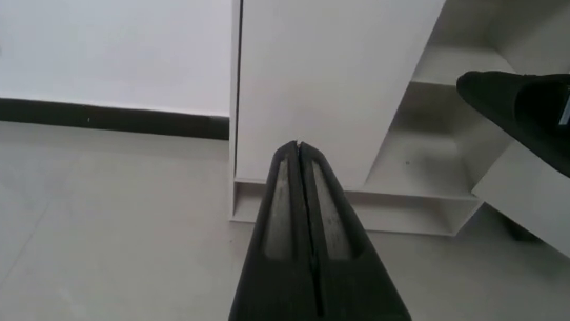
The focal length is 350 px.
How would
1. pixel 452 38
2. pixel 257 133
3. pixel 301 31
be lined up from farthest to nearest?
pixel 452 38 > pixel 257 133 > pixel 301 31

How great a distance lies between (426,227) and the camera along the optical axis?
0.78 m

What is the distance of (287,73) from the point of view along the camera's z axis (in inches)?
18.54

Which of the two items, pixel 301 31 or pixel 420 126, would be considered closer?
pixel 301 31

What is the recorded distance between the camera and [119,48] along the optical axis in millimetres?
701

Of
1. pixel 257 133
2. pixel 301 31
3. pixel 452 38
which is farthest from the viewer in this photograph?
pixel 452 38

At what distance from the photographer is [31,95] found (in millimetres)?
757

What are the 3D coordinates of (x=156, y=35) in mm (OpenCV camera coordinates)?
(-263, -255, 687)

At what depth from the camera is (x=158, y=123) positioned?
81.7cm

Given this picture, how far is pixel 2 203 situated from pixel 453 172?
918mm

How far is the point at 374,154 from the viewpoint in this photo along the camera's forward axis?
58.4 centimetres

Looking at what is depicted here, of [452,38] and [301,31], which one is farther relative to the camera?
[452,38]

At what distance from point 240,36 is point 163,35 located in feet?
1.10

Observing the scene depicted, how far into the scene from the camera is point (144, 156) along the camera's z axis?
784 millimetres

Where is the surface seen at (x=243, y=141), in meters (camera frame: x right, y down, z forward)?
(-0.068, -0.031, 0.553)

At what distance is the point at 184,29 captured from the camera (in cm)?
68.1

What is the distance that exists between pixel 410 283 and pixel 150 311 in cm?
49.1

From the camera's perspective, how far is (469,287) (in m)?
0.69

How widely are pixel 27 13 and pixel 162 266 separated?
22.01 inches

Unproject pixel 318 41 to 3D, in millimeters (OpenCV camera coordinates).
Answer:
(41, -152, 443)

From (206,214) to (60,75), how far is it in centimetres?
44.9

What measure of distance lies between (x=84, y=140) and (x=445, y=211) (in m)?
0.86

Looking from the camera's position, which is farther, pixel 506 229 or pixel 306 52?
pixel 506 229
